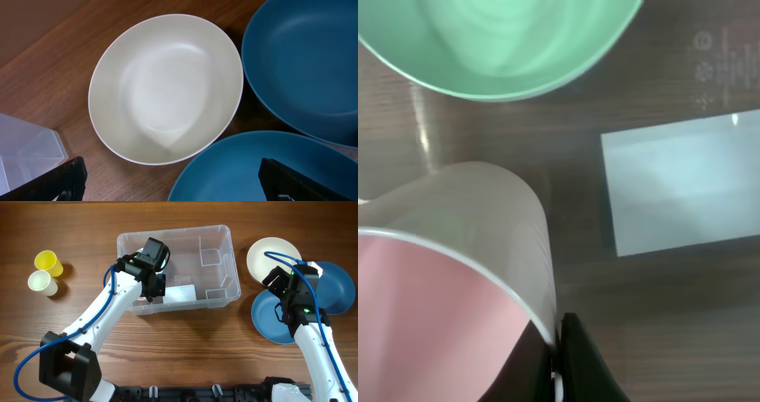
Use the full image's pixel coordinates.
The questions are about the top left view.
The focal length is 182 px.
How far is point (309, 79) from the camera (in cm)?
22.6
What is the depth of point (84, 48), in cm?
35.3
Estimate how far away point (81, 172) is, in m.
0.089
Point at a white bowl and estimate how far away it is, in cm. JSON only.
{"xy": [165, 89], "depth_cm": 27.4}
